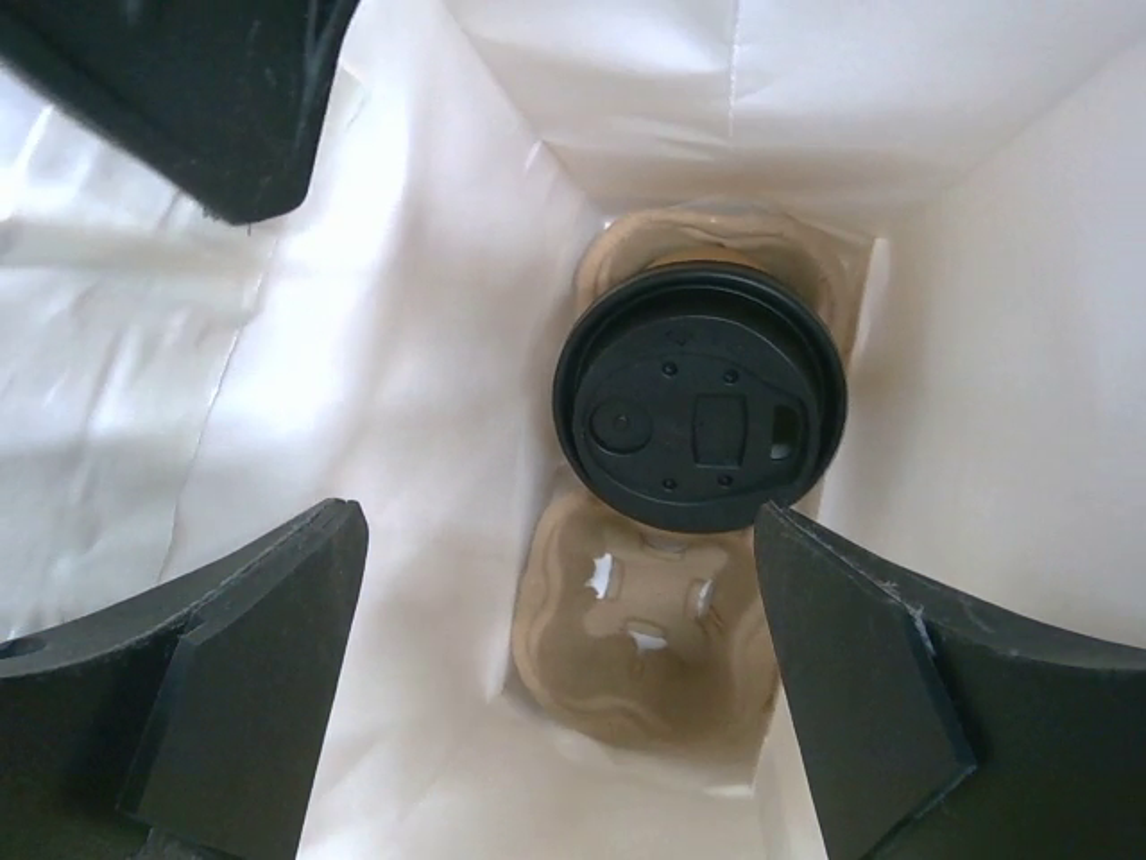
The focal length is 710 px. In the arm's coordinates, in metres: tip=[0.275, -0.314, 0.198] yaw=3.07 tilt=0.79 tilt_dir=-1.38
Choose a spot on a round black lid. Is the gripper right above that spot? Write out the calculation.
Round black lid: at (699, 396)
Spot straight below the gripper: (621, 464)
Gap right in the picture ≈ 0.023 m
Gap up in the picture ≈ 0.023 m
Picture right, in the arm's axes = (cos(yaw), sin(yaw)) = (cos(3.07), sin(3.07)) = (-0.997, 0.072)
Picture up, in the arm's axes = (-sin(yaw), cos(yaw)) = (-0.072, -0.997)
Move = gap right × picture right + gap up × picture up = 0.023 × (-0.997, 0.072) + 0.023 × (-0.072, -0.997) = (-0.025, -0.021) m
New position = tip + move = (0.275, -0.314) + (-0.025, -0.021) = (0.250, -0.335) m
Distance to move = √((-0.025)² + (-0.021)²) = 0.033 m
Lined up (within 0.02 m)? 0.033 ≥ 0.02, so no
